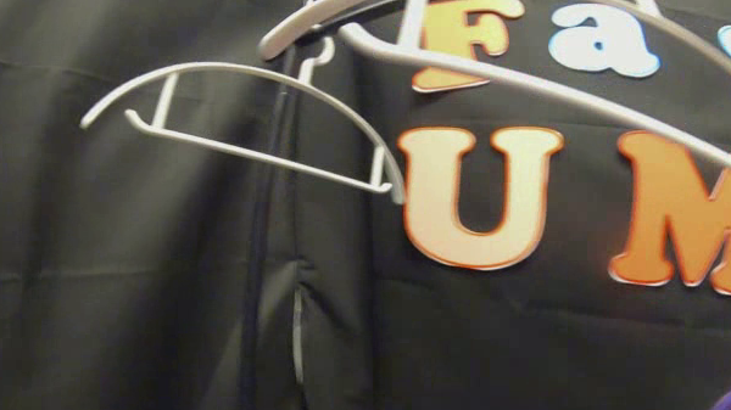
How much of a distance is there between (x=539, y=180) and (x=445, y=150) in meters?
0.206

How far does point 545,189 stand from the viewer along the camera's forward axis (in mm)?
675

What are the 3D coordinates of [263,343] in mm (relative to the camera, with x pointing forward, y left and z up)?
(778, 223, -340)

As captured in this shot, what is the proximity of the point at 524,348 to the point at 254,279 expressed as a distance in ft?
1.798

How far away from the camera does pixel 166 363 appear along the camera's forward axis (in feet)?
1.860

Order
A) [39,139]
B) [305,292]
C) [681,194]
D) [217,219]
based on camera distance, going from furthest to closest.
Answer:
[305,292] → [217,219] → [681,194] → [39,139]

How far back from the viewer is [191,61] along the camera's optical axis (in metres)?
0.704

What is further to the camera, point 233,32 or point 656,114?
point 233,32

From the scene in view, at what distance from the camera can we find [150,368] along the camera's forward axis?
21.13 inches

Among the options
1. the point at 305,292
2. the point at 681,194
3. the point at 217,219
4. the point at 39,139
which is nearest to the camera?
the point at 39,139

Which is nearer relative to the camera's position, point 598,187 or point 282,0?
point 598,187

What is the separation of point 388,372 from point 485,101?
27.48 inches

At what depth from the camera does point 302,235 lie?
2.996 ft

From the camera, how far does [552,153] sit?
2.215ft

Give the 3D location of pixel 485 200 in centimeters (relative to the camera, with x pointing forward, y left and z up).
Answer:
(73.7, -23.4, 1.5)

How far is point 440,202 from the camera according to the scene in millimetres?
784

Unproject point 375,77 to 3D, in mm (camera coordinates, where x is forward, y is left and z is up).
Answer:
(908, -27, 357)

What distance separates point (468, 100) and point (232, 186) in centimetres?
53.1

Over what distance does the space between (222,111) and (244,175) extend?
167 millimetres

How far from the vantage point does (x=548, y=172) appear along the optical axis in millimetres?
675

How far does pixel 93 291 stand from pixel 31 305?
11.2cm

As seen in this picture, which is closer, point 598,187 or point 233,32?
point 598,187

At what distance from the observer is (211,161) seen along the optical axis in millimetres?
732
